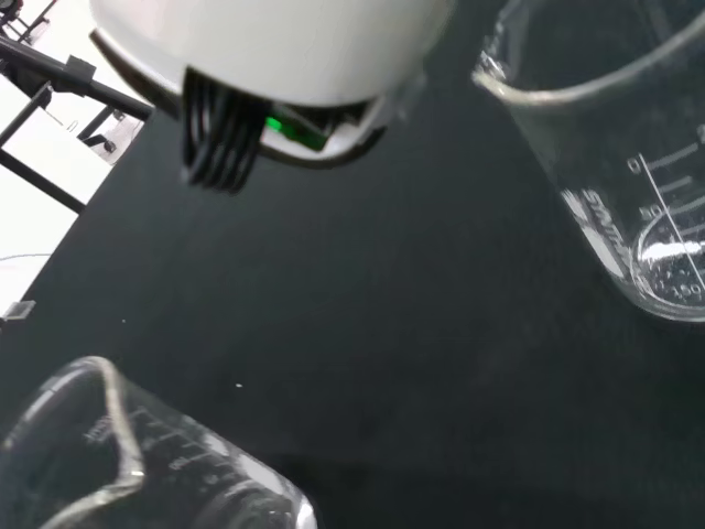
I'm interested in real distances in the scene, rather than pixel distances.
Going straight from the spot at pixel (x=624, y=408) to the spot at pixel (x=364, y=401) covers 0.106 meters.
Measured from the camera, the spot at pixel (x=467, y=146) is 0.347 meters away.
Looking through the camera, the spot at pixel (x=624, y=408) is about 0.212 meters away.
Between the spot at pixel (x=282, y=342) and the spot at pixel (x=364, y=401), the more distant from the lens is the spot at pixel (x=282, y=342).
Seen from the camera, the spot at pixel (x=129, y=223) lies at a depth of 0.571 meters.
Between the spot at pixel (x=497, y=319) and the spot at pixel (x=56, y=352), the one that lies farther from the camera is the spot at pixel (x=56, y=352).
